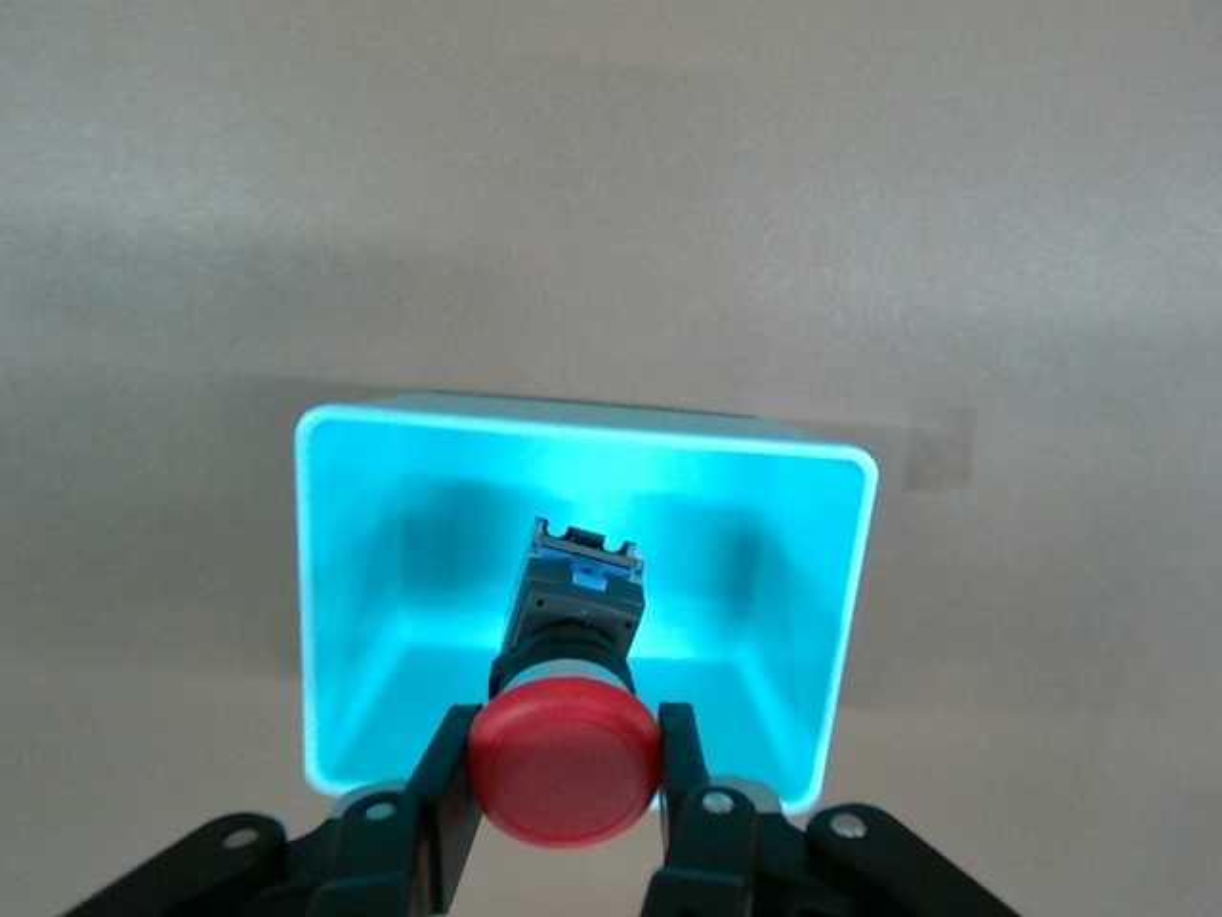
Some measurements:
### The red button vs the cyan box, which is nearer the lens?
the red button

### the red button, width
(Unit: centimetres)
about 3.5 cm

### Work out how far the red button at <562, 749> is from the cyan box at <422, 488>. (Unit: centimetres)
about 13.7 cm

